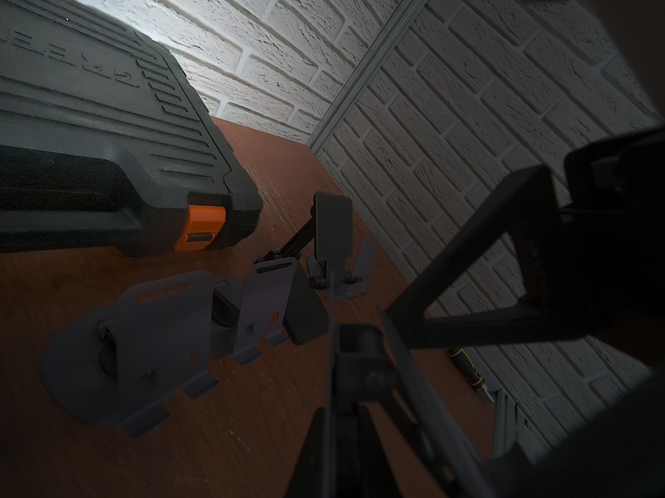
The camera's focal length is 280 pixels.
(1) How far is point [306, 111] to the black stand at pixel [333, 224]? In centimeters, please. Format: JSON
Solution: {"answer_cm": 47.6}
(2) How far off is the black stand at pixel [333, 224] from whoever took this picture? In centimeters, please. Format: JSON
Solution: {"answer_cm": 30.7}
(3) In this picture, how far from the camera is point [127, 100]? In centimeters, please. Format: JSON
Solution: {"answer_cm": 26.5}
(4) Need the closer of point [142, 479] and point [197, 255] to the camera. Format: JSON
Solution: {"answer": "point [142, 479]"}
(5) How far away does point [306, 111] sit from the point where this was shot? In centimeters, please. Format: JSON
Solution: {"answer_cm": 68.2}
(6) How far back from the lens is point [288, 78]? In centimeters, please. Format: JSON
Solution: {"answer_cm": 58.6}
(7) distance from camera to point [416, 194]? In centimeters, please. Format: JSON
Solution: {"answer_cm": 65.2}
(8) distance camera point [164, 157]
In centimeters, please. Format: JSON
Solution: {"answer_cm": 24.9}
